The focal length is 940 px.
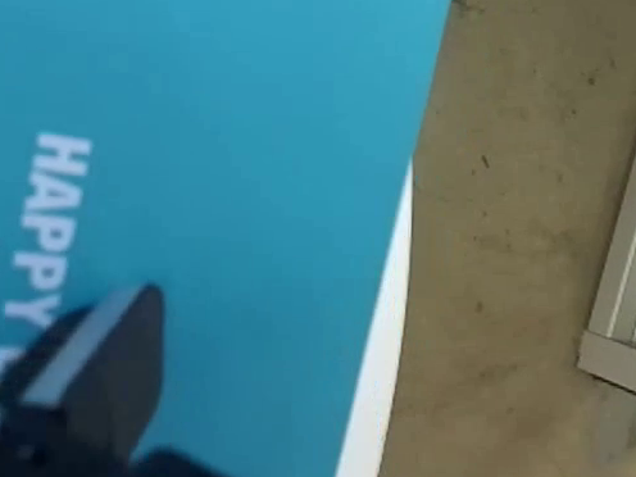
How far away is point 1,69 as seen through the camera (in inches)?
5.24

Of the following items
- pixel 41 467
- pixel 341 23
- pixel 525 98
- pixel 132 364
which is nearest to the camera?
pixel 41 467

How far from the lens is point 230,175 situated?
0.156 meters

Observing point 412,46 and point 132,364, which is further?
point 412,46

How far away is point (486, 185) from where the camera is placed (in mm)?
1515

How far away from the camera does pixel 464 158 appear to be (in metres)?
1.474

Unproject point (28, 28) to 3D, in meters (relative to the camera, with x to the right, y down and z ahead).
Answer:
(-0.042, -0.031, 0.134)

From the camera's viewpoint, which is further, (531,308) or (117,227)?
(531,308)

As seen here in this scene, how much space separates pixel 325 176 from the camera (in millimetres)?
166

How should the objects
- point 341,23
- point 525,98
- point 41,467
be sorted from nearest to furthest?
point 41,467
point 341,23
point 525,98

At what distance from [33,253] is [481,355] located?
1490mm

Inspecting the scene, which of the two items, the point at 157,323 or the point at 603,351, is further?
the point at 603,351

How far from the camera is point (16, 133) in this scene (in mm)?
136

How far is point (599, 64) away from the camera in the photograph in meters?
1.602

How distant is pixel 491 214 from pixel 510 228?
5.3cm

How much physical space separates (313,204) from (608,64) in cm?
155.2

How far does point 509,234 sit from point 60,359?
4.858 feet

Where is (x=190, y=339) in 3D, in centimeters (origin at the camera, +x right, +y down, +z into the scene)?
(-2.2, 1.7, 16.0)

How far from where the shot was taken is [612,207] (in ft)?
5.552

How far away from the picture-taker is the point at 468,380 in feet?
5.187

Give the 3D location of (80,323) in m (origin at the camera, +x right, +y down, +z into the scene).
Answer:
(-0.035, 0.013, 0.137)

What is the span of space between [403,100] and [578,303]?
159.1cm

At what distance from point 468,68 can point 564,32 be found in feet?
0.683
